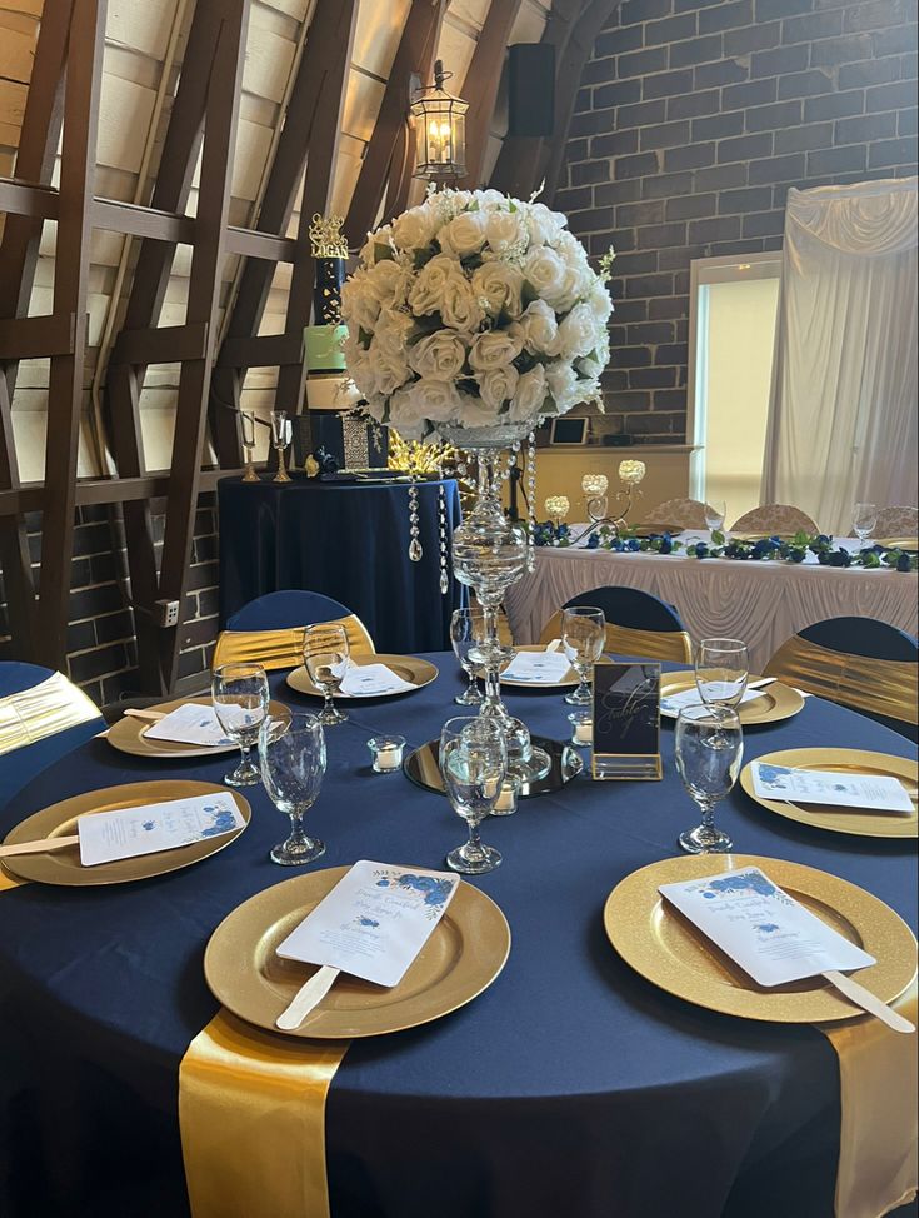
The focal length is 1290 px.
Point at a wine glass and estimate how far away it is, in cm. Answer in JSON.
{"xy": [473, 784], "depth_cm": 141.3}
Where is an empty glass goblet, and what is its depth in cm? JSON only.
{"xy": [293, 778], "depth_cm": 148.0}
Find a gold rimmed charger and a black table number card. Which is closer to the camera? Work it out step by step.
Gold rimmed charger: pixel (351, 997), depth ≈ 125.0 cm
Black table number card: pixel (627, 720), depth ≈ 170.8 cm
Comparison: 125.0 < 170.8
Answer: gold rimmed charger
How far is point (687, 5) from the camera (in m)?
1.394
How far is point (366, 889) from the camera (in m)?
1.400
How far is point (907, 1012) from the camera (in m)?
1.212
